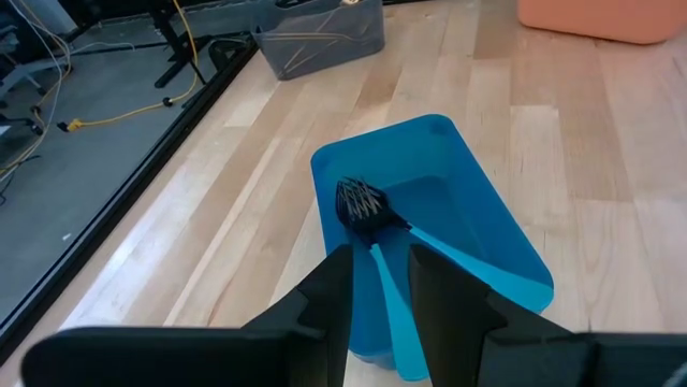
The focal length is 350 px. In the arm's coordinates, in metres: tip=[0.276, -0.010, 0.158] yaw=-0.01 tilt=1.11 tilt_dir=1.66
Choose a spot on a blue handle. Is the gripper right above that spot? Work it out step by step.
Blue handle: pixel (409, 356)
Spot straight below the gripper: (405, 364)
Offset right in the picture ≈ 0.003 m
Offset up in the picture ≈ 0.004 m
Picture right, in the arm's axes = (cos(yaw), sin(yaw)) = (cos(-0.01), sin(-0.01)) = (1.000, -0.010)
Picture up, in the arm's axes = (-sin(yaw), cos(yaw)) = (0.010, 1.000)
Move = offset right × picture right + offset up × picture up = 0.003 × (1.000, -0.010) + 0.004 × (0.010, 1.000) = (0.003, 0.004) m
Goal = tip + move = (0.276, -0.010) + (0.003, 0.004) = (0.279, -0.006) m
Distance to move = √(0.003² + 0.004²) = 0.005 m
Lined up (within 0.02 m)? 0.005 < 0.02, so yes
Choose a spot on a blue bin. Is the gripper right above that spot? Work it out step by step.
Blue bin: pixel (411, 157)
Spot straight below the gripper: (405, 364)
Offset right in the picture ≈ 0.025 m
Offset up in the picture ≈ 0.194 m
Picture right, in the arm's axes = (cos(yaw), sin(yaw)) = (cos(-0.01), sin(-0.01)) = (1.000, -0.010)
Picture up, in the arm's axes = (-sin(yaw), cos(yaw)) = (0.010, 1.000)
Move = offset right × picture right + offset up × picture up = 0.025 × (1.000, -0.010) + 0.194 × (0.010, 1.000) = (0.027, 0.194) m
Goal = tip + move = (0.276, -0.010) + (0.027, 0.194) = (0.303, 0.184) m
Distance to move = √(0.027² + 0.194²) = 0.196 m
Lined up (within 0.02 m)? 0.196 ≥ 0.02, so no
